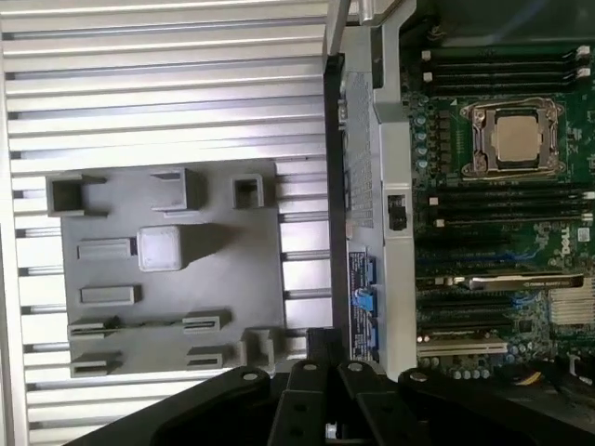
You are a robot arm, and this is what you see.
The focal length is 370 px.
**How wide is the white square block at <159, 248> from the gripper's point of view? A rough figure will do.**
Looks like 3 cm.

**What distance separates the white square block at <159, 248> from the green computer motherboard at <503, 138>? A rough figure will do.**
It comes to 32 cm.

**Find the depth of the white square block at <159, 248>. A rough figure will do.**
Depth: 23 cm.

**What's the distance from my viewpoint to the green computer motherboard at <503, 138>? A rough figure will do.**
Maybe 34 cm.

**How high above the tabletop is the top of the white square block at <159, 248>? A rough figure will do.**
It reaches 14 cm.

